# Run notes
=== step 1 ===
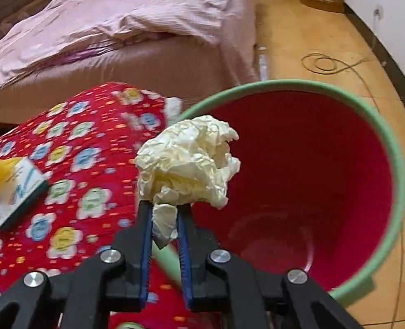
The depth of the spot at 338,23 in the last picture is 163.6 cm.
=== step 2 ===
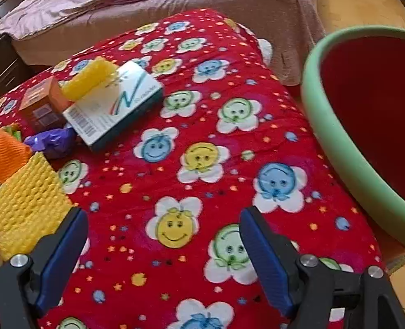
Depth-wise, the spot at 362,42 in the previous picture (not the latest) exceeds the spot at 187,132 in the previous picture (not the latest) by 126.4 cm.
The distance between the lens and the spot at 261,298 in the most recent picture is 12.7 cm.
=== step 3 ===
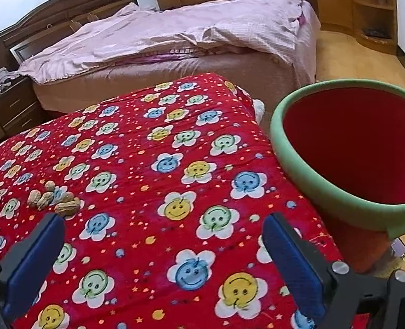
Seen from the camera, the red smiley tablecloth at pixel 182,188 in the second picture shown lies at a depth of 18.1 cm.
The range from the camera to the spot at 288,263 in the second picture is 8.0 cm.
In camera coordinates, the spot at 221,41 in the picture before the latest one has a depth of 28.4 cm.
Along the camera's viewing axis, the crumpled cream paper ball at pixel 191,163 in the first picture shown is 11.0 cm out.
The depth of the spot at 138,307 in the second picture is 13.6 cm.
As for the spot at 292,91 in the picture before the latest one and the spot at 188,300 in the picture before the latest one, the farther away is the spot at 292,91 in the picture before the latest one.
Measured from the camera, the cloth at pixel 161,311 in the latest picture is 16.8 cm away.
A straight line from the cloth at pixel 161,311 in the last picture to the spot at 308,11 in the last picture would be 202.4 cm long.
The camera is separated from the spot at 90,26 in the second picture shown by 96.1 cm.
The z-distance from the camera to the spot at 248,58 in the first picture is 103.5 cm.
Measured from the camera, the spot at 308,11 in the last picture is 152.9 cm away.
